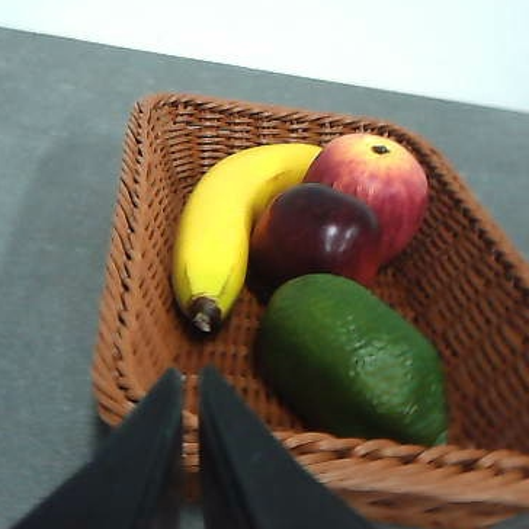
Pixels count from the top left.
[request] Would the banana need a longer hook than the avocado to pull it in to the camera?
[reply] yes
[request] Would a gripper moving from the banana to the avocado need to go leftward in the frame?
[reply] no
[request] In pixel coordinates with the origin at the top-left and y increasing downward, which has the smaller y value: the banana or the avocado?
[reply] the banana
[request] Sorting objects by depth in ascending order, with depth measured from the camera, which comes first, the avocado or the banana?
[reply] the avocado
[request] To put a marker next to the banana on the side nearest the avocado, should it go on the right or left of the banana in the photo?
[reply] right
